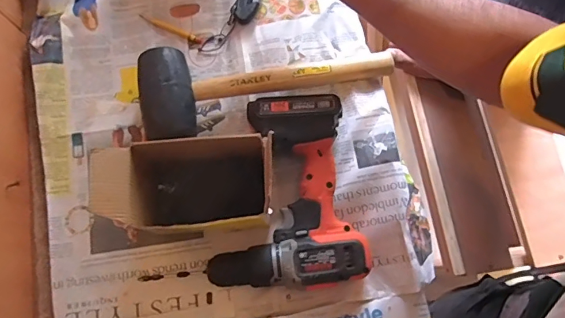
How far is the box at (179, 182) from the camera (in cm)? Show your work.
Opposite edges: (89, 189), (271, 179)
True size ≈ 21.4 cm
Size in the image = √((271 − 89)² + (189 − 179)²) = 182 px
Focal length ≈ 440 px
Depth = focal length × true size / size in the image = 440 × 21.4 / 182 = 51.7 cm
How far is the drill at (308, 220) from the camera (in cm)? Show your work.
Opposite edges: (289, 95), (289, 286)
True size ≈ 23.1 cm
Size in the image = 286 − 95 = 191 px
Depth = focal length × true size / size in the image = 440 × 23.1 / 191 = 53.2 cm
